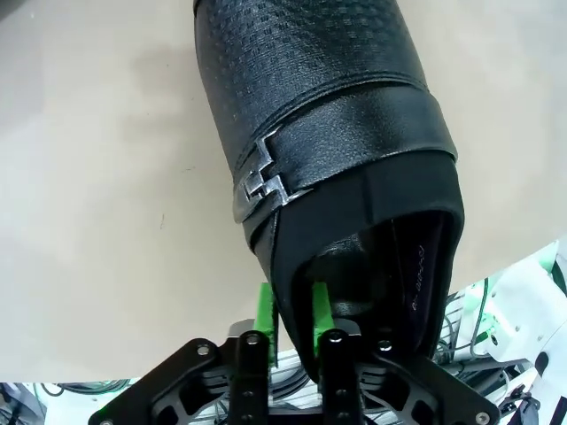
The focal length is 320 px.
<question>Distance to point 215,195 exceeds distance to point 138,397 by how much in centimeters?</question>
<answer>9.9 cm.</answer>
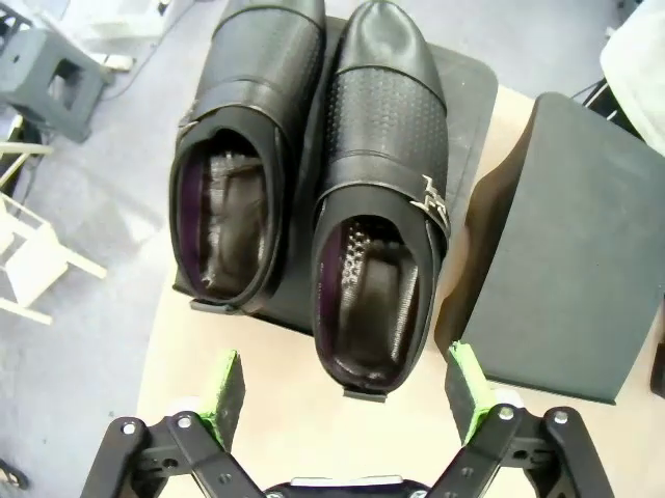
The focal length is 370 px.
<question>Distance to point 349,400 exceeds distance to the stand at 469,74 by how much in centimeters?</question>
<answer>11.1 cm.</answer>
